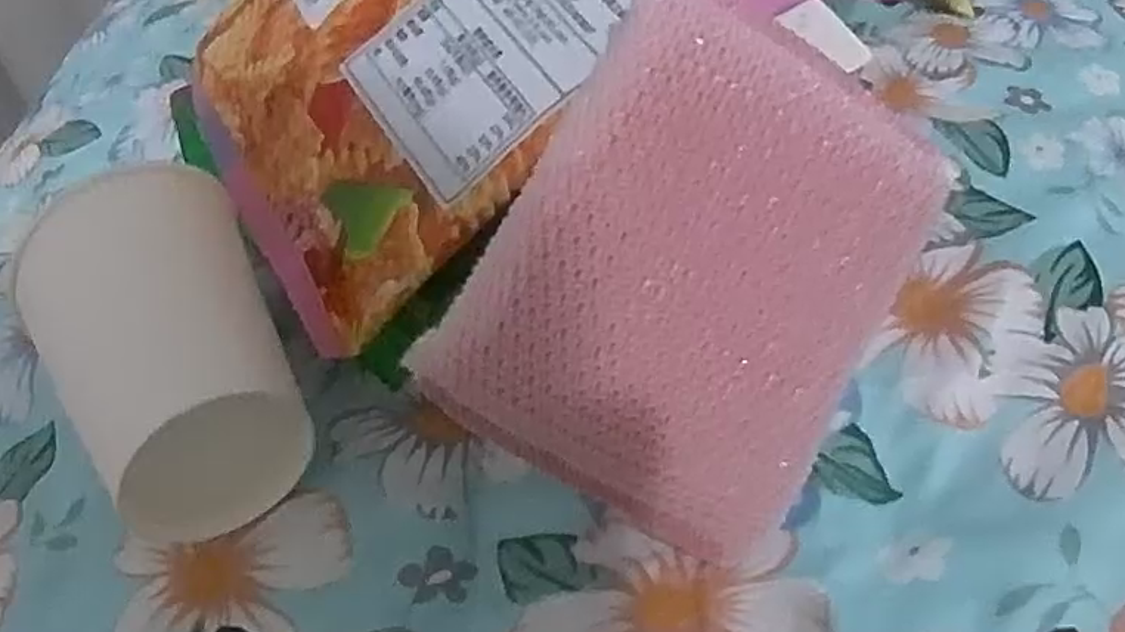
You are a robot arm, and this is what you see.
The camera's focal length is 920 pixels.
If the pink bubble-wrap pouch at (690, 273) were picked up and set down at the orange snack bag at (396, 96), which way would it have moved across the image: left or right? Answer in JSON.
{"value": "left"}

To put the white paper cup at (160, 346) where the orange snack bag at (396, 96) is, should it go right or left in the photo? Answer in JSON.
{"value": "right"}

Is the pink bubble-wrap pouch at (690, 273) more than 0.03 meters in width? Answer in JSON.
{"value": true}

In the image, is the white paper cup at (160, 346) up or down from the orange snack bag at (396, 96)? Answer in JSON.
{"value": "down"}

To reach the pink bubble-wrap pouch at (690, 273), which vertical direction in the picture must the orange snack bag at (396, 96) travel? Answer in JSON.
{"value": "down"}

